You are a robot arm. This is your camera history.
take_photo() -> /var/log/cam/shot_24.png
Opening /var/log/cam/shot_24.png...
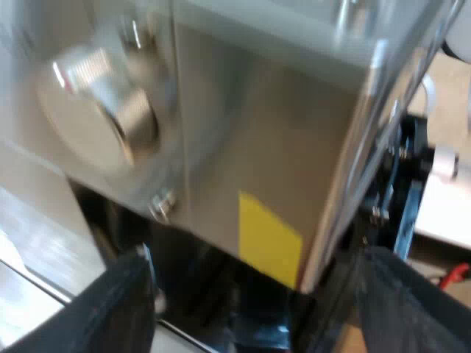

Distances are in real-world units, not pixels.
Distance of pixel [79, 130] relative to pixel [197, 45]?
5.8 cm.

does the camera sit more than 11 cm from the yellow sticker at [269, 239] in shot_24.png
Yes.

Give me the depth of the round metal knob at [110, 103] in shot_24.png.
13.9 cm.

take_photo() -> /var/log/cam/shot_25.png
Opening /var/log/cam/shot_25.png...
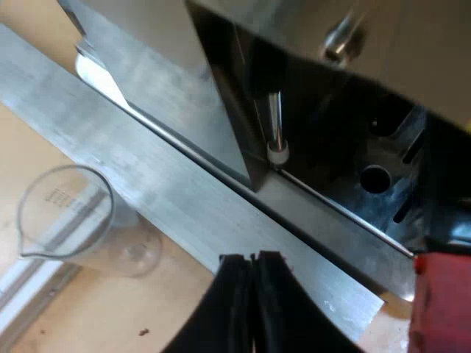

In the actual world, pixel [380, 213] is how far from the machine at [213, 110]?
12.0 cm.

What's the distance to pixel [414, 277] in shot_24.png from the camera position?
9.8 cm.

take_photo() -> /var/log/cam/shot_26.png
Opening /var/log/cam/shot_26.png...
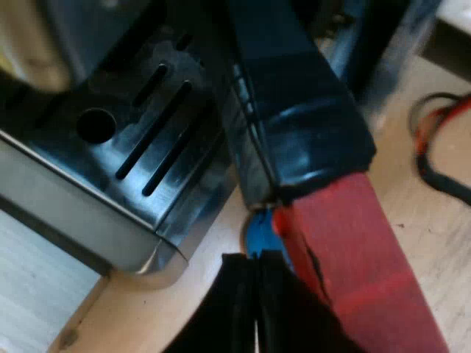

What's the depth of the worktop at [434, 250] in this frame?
31.0 cm.

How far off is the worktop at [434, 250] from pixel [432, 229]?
1.5 cm.

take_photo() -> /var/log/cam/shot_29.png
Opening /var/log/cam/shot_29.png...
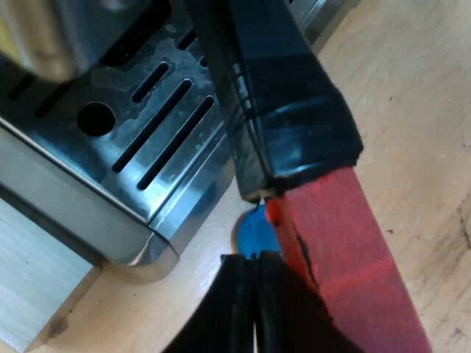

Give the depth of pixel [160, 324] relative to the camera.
26.4 cm.

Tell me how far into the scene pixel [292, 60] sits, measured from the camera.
10.4 cm.

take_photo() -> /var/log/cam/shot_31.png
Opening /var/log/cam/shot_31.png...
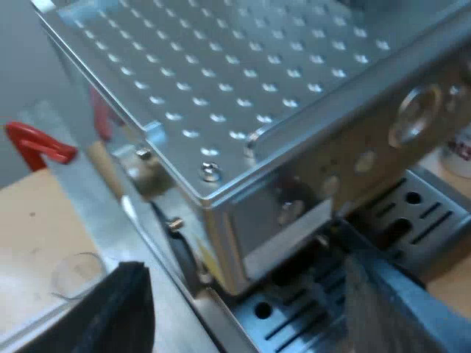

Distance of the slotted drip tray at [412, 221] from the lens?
49.1 cm.

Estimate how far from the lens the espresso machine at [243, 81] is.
24.1 cm.

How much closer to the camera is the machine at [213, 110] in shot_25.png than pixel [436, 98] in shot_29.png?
12.8 cm.

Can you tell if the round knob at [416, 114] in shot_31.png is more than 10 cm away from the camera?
Yes.

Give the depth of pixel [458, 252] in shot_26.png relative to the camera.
31.3 cm.

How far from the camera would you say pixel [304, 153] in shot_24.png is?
12.8 cm.

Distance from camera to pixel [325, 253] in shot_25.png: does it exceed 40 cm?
No.

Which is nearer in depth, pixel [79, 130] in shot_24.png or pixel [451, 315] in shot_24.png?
Pixel [451, 315] in shot_24.png.

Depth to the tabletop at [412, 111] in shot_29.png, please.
34.6 cm.

